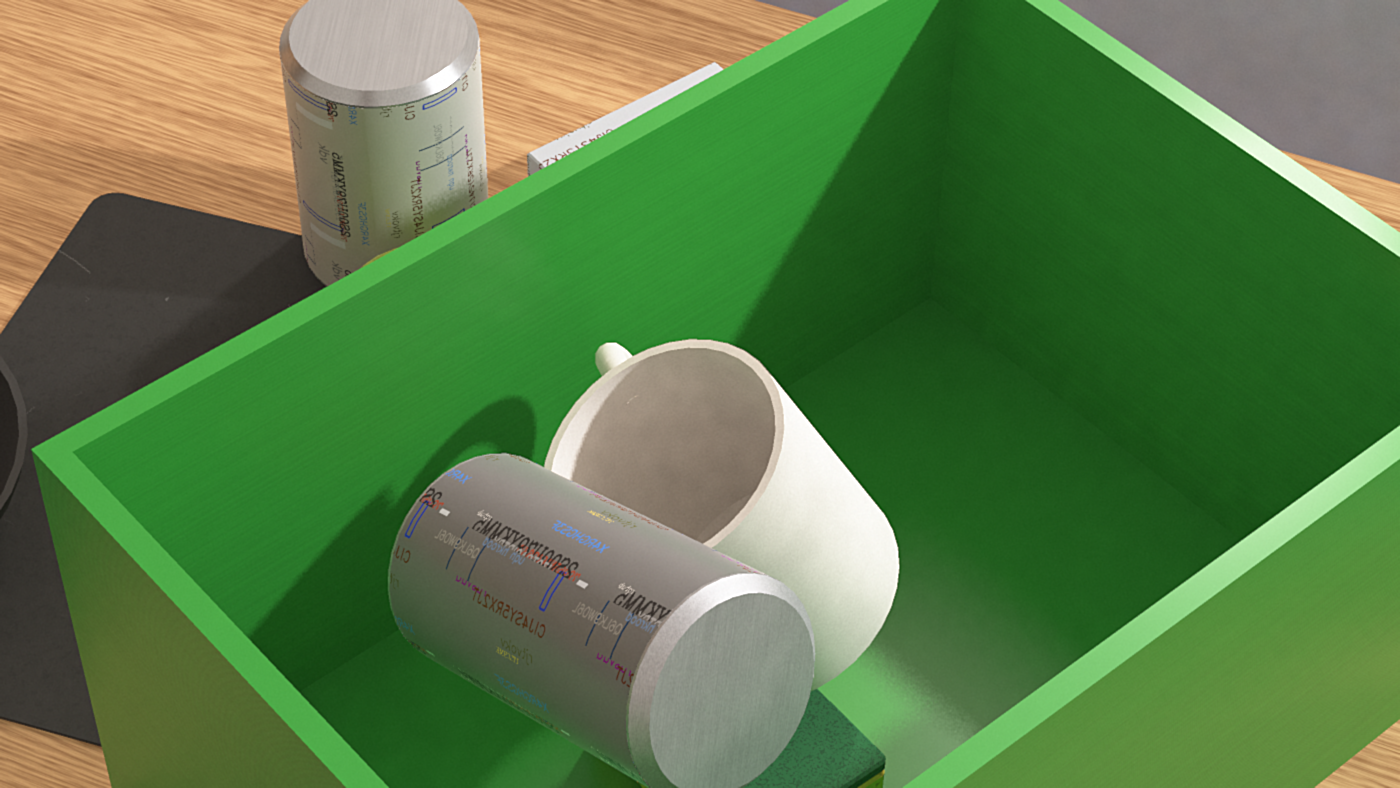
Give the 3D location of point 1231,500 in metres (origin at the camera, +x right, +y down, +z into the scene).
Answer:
(0.192, 0.038, 1.023)

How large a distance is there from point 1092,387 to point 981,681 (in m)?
0.134

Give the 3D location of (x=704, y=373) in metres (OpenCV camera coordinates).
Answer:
(0.001, -0.007, 0.906)

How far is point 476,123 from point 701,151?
14.5 cm

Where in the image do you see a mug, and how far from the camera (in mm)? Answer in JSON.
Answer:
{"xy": [707, 462], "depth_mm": 946}

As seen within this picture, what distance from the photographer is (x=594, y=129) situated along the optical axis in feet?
3.732

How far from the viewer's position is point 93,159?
3.832ft

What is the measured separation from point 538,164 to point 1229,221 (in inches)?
11.80

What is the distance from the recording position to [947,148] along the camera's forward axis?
105.6cm

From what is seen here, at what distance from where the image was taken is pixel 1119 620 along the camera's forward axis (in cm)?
100.4

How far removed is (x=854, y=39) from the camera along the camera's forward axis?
976mm

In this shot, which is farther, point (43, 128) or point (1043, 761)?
point (43, 128)

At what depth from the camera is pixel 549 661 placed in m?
0.772

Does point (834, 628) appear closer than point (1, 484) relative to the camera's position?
Yes

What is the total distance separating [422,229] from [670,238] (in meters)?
0.144

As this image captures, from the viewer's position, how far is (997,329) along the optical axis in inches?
42.83

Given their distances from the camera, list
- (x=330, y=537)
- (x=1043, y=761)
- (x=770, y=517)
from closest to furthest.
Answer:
1. (x=1043, y=761)
2. (x=770, y=517)
3. (x=330, y=537)

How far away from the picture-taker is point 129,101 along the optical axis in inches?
46.97
